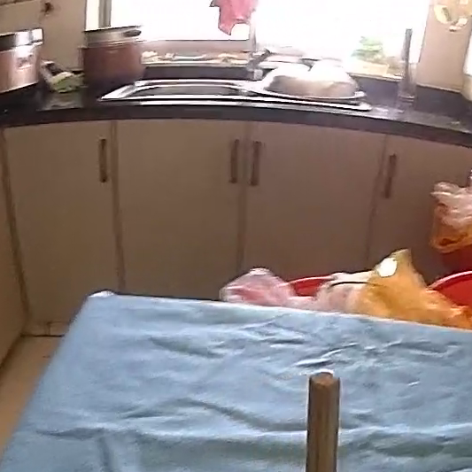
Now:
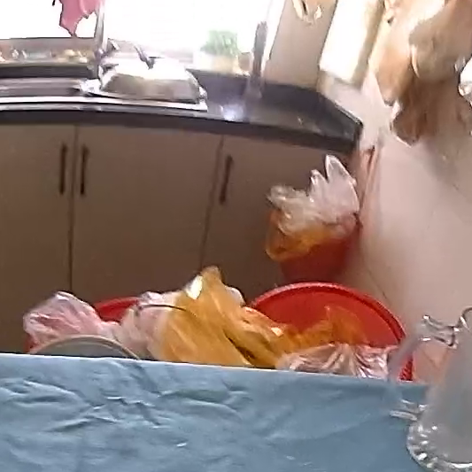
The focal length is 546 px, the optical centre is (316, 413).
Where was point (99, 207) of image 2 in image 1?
[270, 198]
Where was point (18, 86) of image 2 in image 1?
[176, 84]
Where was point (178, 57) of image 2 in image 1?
[331, 60]
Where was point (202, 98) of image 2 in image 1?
[361, 99]
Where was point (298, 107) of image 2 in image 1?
[448, 109]
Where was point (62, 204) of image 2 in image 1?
[234, 194]
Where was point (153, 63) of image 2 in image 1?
[313, 65]
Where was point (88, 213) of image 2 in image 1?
[259, 204]
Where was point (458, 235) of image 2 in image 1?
out of view
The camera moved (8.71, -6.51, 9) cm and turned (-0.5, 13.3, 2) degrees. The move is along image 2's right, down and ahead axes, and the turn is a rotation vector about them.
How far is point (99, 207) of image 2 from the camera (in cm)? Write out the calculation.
Match in image 1: (270, 198)
Lens distortion: too large to triangulate
Depth ≈ 125.6 cm
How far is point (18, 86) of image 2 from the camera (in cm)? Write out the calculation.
Match in image 1: (176, 84)
Lens distortion: too large to triangulate
Depth ≈ 122.6 cm
